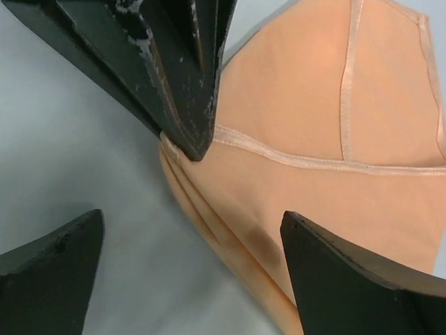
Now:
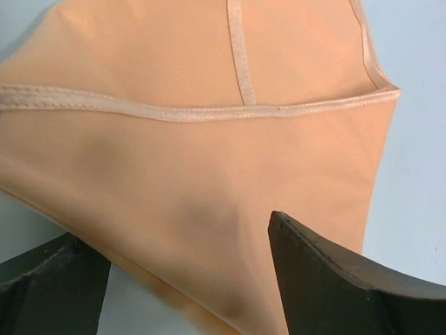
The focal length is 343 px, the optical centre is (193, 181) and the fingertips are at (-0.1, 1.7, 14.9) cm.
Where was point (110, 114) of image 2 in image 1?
[256, 154]
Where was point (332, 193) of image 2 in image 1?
[403, 247]
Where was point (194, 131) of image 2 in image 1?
[304, 175]
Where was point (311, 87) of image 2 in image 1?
[394, 153]
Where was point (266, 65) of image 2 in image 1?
[363, 129]
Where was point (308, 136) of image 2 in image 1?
[388, 193]
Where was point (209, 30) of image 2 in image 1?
[326, 95]
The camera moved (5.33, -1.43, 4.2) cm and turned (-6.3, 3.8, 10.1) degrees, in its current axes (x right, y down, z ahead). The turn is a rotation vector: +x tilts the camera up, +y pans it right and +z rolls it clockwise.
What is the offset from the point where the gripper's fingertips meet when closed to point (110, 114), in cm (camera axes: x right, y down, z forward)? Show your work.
Same point in image 1: (256, 154)
Lens distortion: small
Corrected for the turn = (256, 154) rotated by (6.3, -3.8, -10.1) degrees = (225, 107)
Parallax in x = 225 - 110 = 115 px
Pixels from centre = 225 - 193 = 32 px
Depth = (focal length · move right - pixels from centre · move ahead) / parallax = (343 · 5.33 - 32 · 4.2) / 115 = (1828.19 - 134.4) / 115 = 1693.79 / 115 = 14.7 cm
Right of the camera = (x - centre x) · depth / focal length = (110 - 193) · 14.7 / 343 = -3.6 cm
Down from the camera = (y - centre y) · depth / focal length = (114 - 181) · 14.7 / 343 = -2.9 cm
From the fingertips = (right, down, depth) - fingertips = (-3.6, -2.9, 14.7) - (-0.1, 1.7, 14.9) = (-3.5, -4.6, -0.2) cm
Is that point where the fingertips would close? no
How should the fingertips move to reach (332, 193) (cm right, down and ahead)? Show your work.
Same point in image 1: (403, 247)
Lens distortion: too large to triangulate
Estimated depth ≈ 22.9 cm
Right of the camera = (x - centre x) · depth / focal length = (332 - 193) · 22.9 / 343 = 9.3 cm
Down from the camera = (y - centre y) · depth / focal length = (193 - 181) · 22.9 / 343 = 0.8 cm
From the fingertips = (right, down, depth) - fingertips = (9.3, 0.8, 22.9) - (-0.1, 1.7, 14.9) = (9.4, -0.9, 8.0) cm
Is that point where the fingertips would close? no
